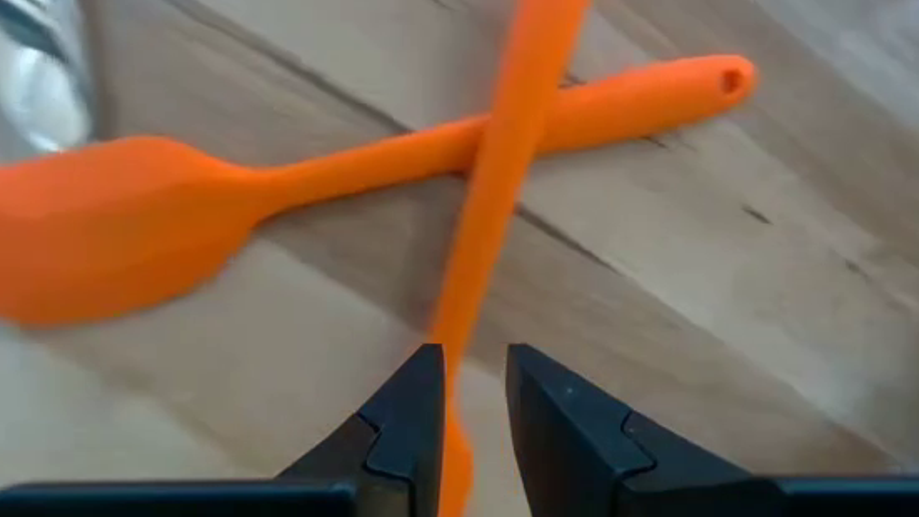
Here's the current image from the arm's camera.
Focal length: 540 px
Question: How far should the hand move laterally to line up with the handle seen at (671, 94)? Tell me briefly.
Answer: Maybe 5.5 cm right.

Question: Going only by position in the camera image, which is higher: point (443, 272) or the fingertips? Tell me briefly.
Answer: Point (443, 272) is higher in the camera image.

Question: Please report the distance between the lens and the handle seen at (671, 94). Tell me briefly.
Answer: Around 14.6 cm.

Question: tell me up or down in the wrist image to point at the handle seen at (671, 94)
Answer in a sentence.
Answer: Head up to aim at the handle seen at (671, 94).

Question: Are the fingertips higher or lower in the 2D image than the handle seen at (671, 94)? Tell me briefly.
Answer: In the 2D image, the fingertips appear lower than the handle seen at (671, 94).

